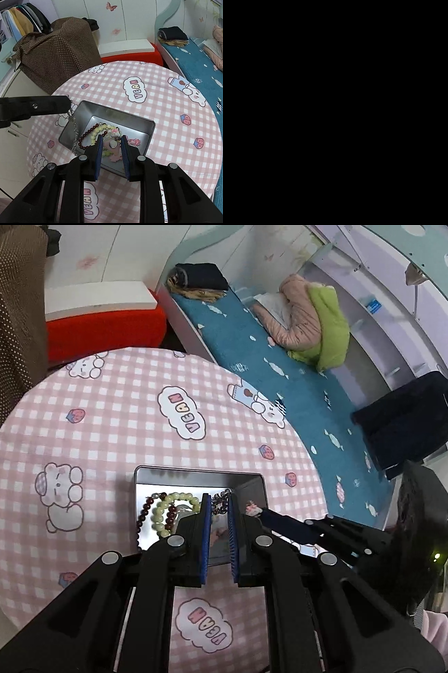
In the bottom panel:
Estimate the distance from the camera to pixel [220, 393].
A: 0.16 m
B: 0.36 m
B
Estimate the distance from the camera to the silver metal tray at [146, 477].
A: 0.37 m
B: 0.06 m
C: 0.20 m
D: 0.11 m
C
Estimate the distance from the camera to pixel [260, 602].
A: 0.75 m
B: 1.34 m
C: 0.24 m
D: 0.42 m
C
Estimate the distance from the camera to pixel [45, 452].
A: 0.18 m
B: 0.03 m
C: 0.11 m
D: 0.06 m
A
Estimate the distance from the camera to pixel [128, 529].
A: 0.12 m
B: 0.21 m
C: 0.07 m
B
